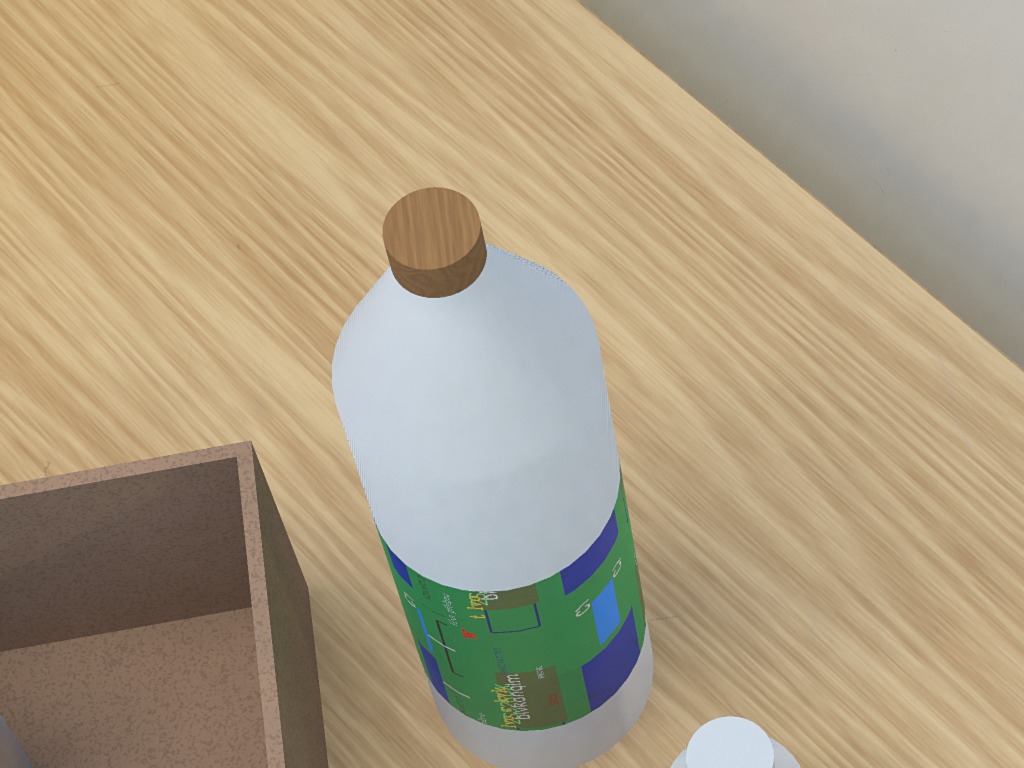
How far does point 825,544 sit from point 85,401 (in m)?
0.320

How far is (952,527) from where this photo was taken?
45.27 inches

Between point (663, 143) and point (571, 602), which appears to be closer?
point (571, 602)

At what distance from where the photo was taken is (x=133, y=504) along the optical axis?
3.555 ft

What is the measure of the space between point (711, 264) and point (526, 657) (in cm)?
26.0

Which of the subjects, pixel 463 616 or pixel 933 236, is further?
pixel 933 236

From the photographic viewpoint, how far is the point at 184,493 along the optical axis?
3.550 feet

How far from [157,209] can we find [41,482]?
0.776 ft

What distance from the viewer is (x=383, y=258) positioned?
4.096ft

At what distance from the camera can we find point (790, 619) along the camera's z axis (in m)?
1.137

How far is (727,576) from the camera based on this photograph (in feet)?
3.774

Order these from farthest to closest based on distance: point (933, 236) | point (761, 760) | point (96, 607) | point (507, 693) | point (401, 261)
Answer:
1. point (933, 236)
2. point (96, 607)
3. point (507, 693)
4. point (761, 760)
5. point (401, 261)

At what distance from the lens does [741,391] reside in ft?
3.915

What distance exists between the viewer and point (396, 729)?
1133 millimetres

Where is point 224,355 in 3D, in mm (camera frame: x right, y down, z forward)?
(-122, -12, 1232)

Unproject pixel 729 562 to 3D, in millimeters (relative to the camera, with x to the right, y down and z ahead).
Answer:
(87, 71, 1153)

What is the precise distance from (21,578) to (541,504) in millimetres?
268
